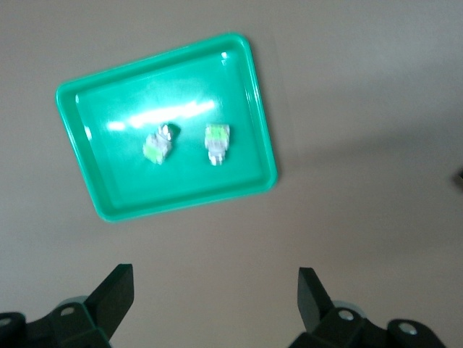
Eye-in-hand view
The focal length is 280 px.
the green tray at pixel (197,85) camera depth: 46cm.
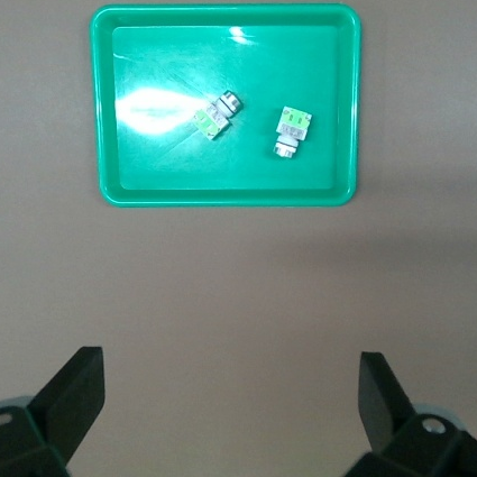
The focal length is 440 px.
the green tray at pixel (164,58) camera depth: 57cm.
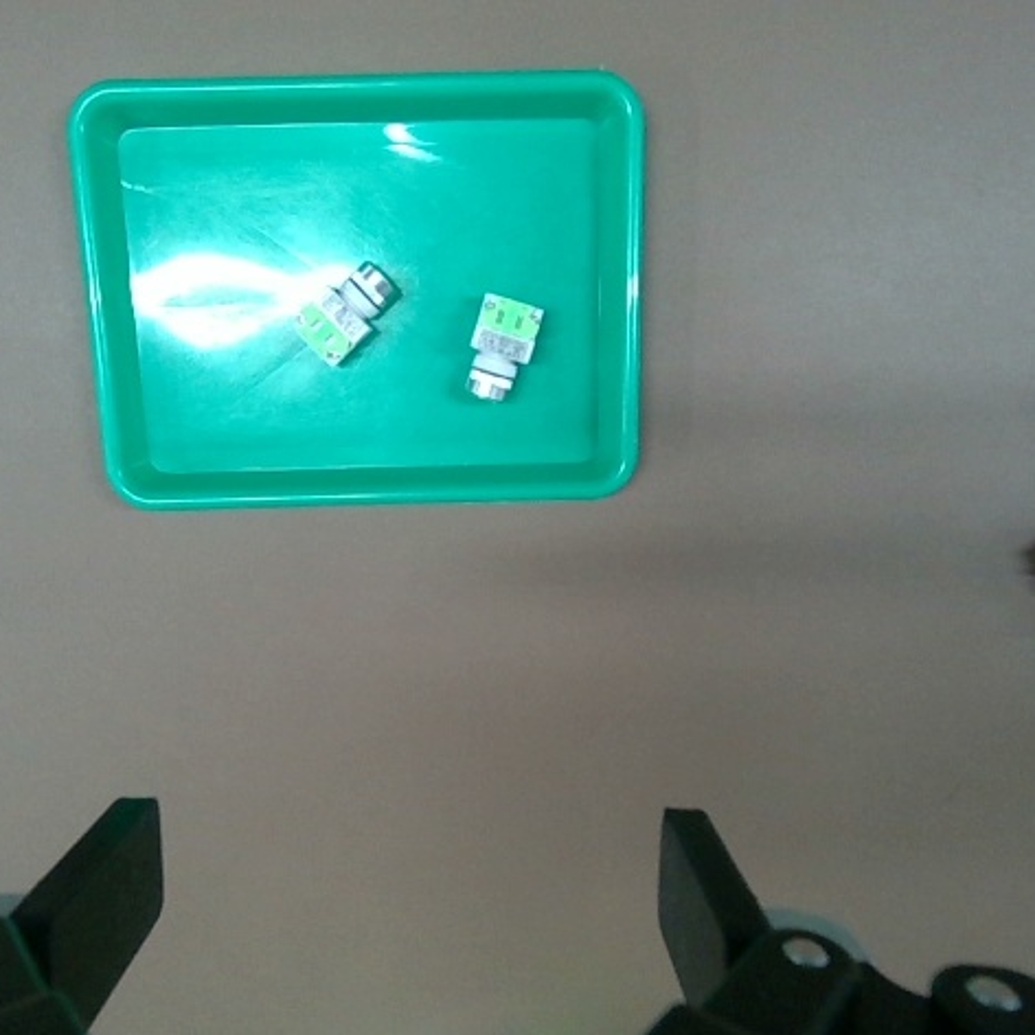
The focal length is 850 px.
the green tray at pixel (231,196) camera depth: 52cm.
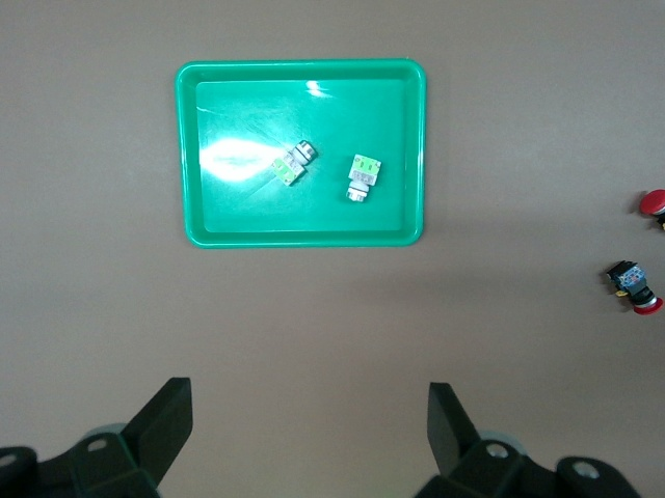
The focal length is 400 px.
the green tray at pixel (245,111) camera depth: 57cm.
